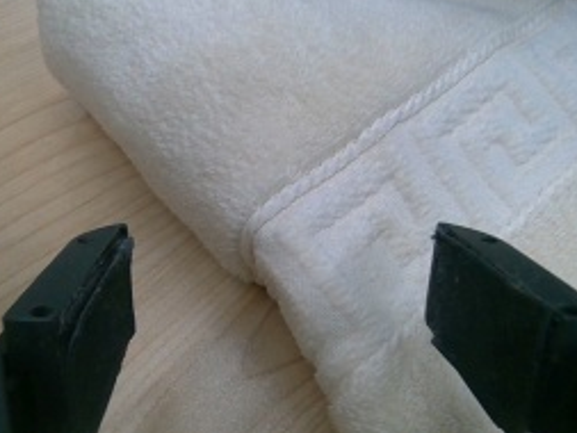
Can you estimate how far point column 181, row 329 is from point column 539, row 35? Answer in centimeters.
15.1 cm
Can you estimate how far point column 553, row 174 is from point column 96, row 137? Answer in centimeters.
15.6 cm
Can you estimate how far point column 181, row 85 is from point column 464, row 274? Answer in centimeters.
8.8 cm
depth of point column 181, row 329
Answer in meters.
0.149 m
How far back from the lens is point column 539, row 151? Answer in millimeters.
159 mm
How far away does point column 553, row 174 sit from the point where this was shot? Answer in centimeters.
15.7 cm
